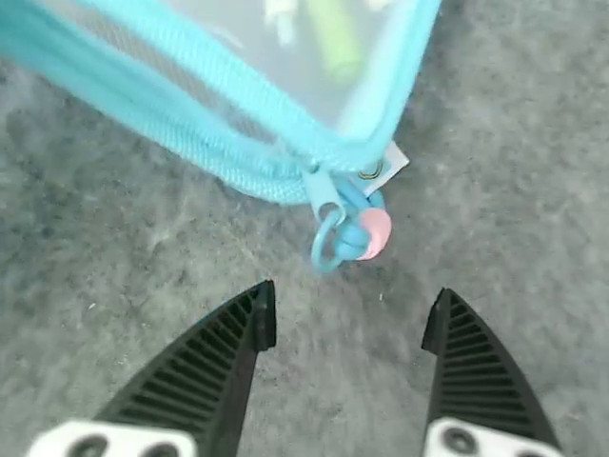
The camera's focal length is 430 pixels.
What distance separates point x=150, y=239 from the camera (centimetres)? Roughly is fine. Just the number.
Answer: 19
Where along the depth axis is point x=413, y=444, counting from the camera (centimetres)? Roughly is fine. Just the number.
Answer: 19
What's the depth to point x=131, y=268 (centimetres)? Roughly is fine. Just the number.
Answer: 19
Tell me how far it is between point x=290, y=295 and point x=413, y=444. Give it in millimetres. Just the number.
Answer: 87
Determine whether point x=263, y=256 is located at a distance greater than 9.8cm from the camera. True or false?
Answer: true
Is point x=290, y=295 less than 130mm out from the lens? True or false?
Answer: false
